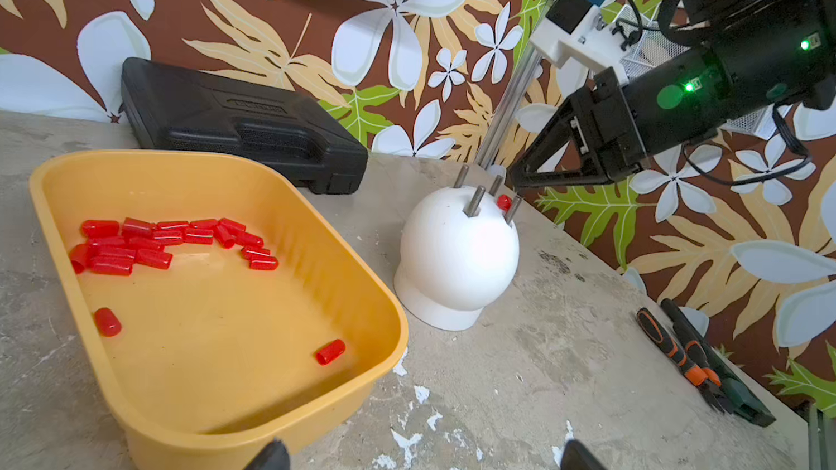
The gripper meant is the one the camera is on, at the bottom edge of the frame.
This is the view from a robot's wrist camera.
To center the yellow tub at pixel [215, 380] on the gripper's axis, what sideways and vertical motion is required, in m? left: 0.135 m, down: 0.088 m
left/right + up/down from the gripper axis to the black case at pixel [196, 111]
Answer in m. left: 0.234 m, up: 0.035 m
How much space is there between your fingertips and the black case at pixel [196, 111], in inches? around 16.1 in
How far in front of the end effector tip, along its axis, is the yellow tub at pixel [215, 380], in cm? around 11.5 cm
